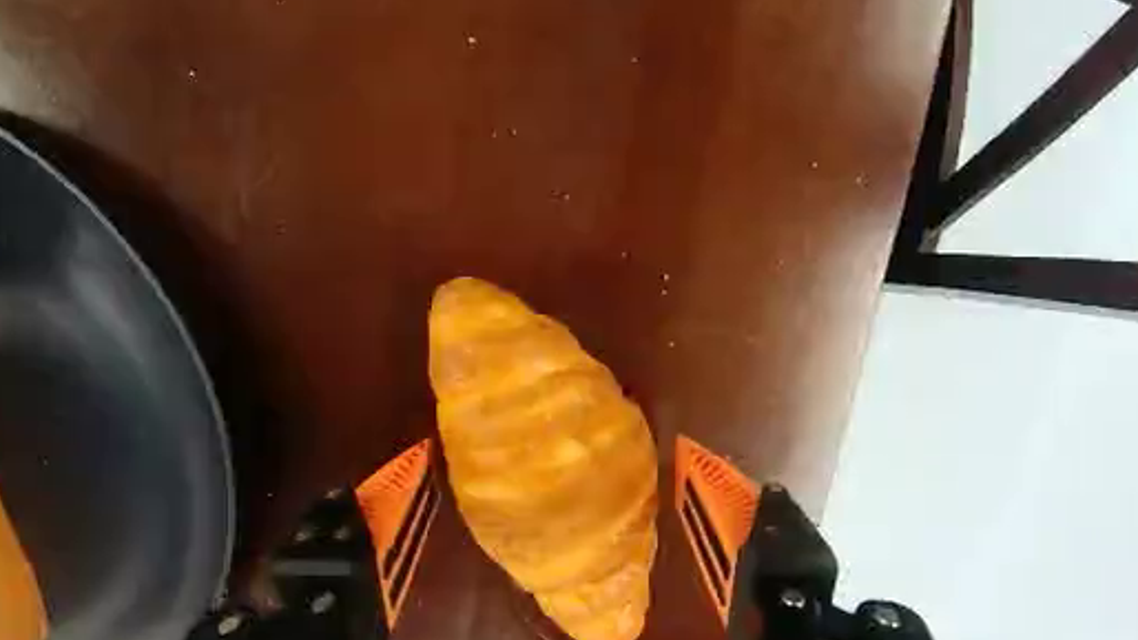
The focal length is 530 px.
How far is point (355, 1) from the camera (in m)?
0.169
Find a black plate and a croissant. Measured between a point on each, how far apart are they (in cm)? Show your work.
Black plate: at (38, 317), depth ≈ 17.8 cm
Croissant: at (550, 450), depth ≈ 15.8 cm
Difference in the image plane ≈ 18.0 cm
Depth difference = 17.8 - 15.8 = 2.0 cm
Straight-line distance = sqrt(difference in the image plane^2 + depth difference^2) = sqrt(18.0^2 + 2.0^2) = 18.1 cm
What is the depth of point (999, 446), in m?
1.010
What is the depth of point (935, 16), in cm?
18.1
